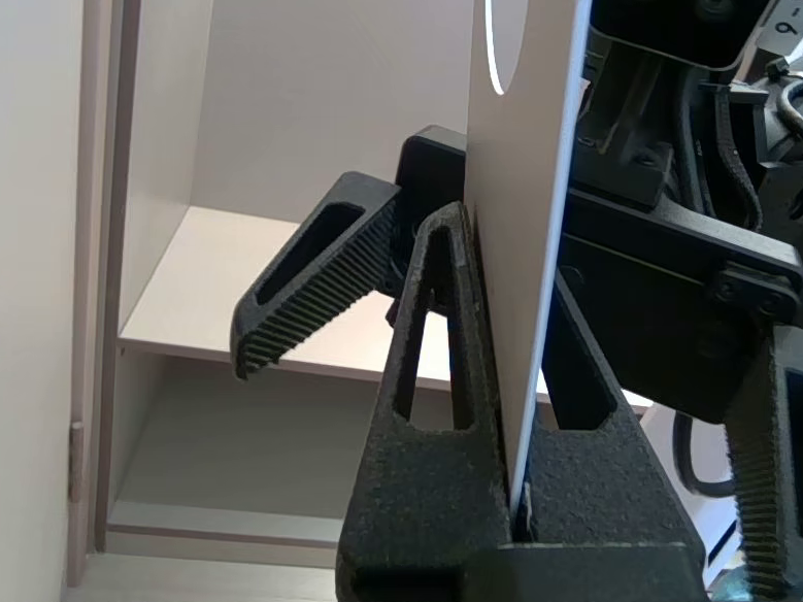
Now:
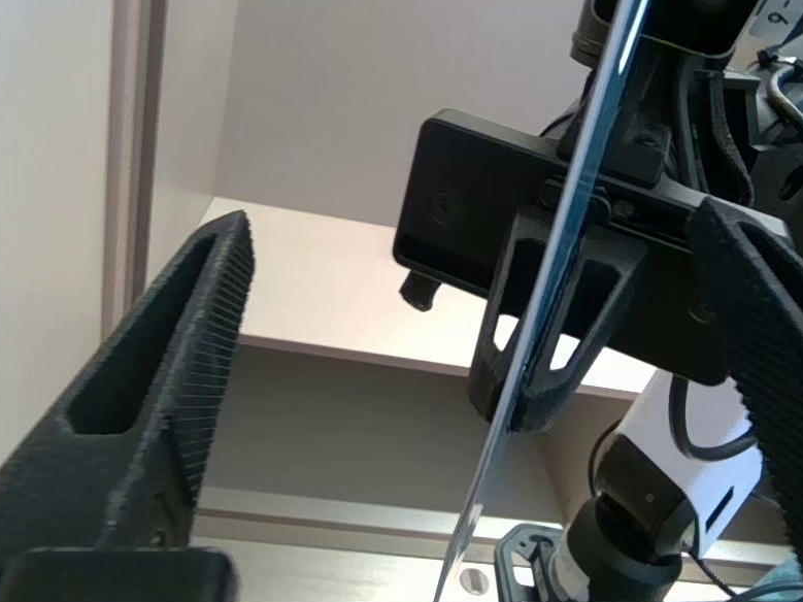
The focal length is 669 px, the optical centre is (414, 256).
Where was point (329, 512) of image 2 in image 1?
[313, 530]
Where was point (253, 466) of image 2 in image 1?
[234, 484]
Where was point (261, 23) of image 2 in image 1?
[237, 28]
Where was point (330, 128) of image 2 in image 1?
[309, 135]
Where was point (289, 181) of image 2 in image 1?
[268, 190]
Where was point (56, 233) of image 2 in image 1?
[22, 250]
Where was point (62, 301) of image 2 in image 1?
[30, 321]
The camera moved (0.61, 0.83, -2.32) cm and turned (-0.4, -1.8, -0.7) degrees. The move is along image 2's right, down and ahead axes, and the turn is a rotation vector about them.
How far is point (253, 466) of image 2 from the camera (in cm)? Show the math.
In image 1: (234, 484)
Lens distortion: small
Without the rotation = (234, 484) rotated by (0.4, 1.8, 0.7) degrees = (254, 475)
Shift in y = 475 - 466 = 9 px, too small to triangulate
Depth ≈ 114.0 cm
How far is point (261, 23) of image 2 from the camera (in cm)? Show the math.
In image 1: (237, 28)
Lens distortion: small
Without the rotation = (237, 28) rotated by (0.4, 1.8, 0.7) degrees = (262, 23)
Shift in x = 262 - 261 = 1 px, too small to triangulate
Depth ≈ 116.6 cm
